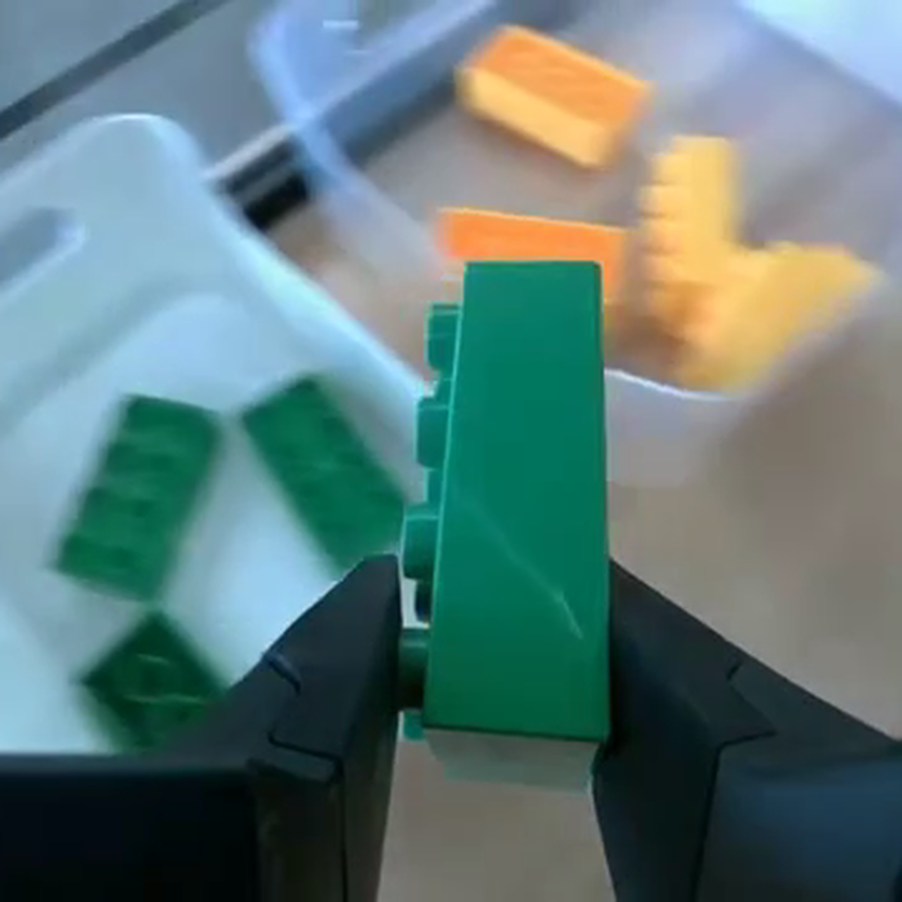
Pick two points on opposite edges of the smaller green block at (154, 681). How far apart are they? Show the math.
True span ≈ 3.5 cm
Opposite edges: (102, 725), (191, 652)
Span in the image = √((191 − 102)² + (725 − 652)²) = 115 px
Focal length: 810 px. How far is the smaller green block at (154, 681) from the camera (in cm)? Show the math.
Distance from the camera = focal length × true span / span in the image = 810 × 3.5 / 115 = 24.7 cm
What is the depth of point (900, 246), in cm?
30.5
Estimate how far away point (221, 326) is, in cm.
31.0
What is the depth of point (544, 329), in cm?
11.2
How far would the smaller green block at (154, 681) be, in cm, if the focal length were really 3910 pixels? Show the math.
Distance from the camera = focal length × true span / span in the image = 3910 × 3.5 / 115 = 119.0 cm
